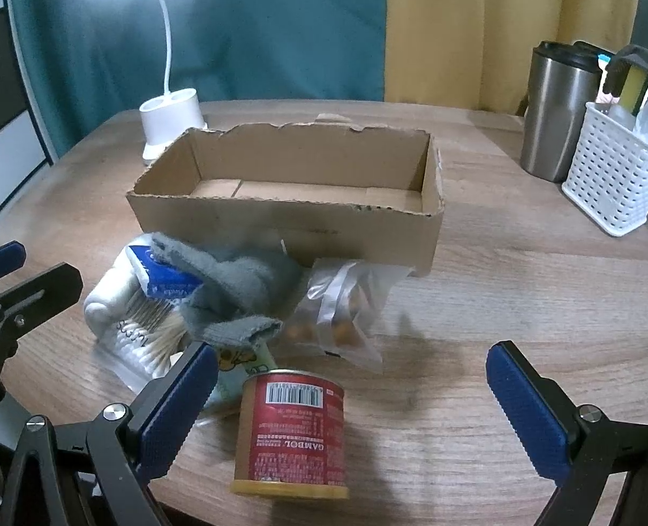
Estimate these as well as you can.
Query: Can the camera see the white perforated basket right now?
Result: yep
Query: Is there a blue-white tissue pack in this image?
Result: yep
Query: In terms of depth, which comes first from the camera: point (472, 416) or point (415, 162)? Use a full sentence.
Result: Of point (472, 416) and point (415, 162), the lower depth value goes to point (472, 416).
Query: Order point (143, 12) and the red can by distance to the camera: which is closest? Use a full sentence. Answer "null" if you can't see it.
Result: Weighing point (143, 12) against the red can for camera distance, the nearer is the red can.
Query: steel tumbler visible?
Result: yep
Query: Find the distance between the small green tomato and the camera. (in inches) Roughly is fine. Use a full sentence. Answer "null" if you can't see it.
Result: null
